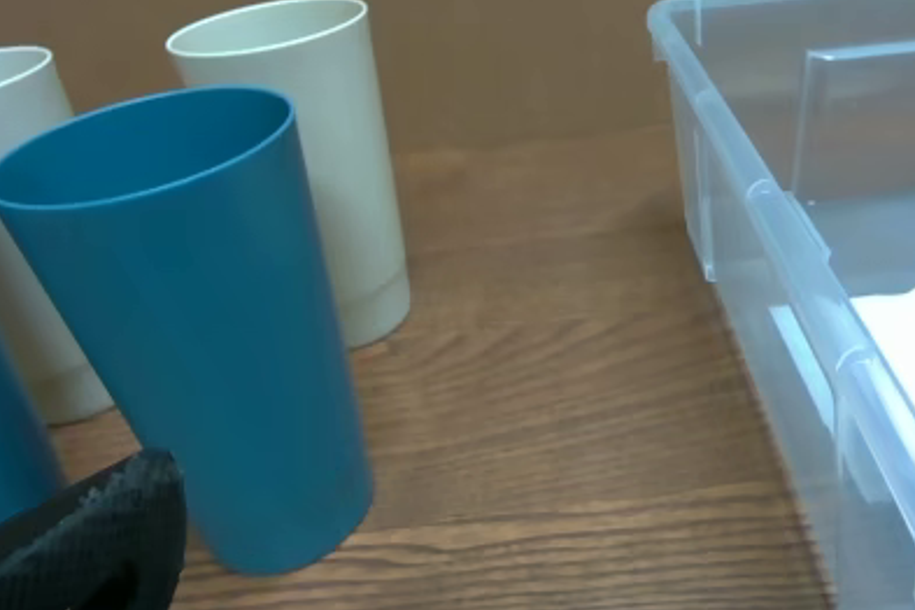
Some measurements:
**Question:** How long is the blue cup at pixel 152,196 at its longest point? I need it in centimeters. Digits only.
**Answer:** 17.8

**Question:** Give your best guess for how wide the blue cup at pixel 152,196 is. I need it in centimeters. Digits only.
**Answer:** 7.6

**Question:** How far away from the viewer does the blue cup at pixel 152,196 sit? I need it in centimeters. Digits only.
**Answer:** 20.0

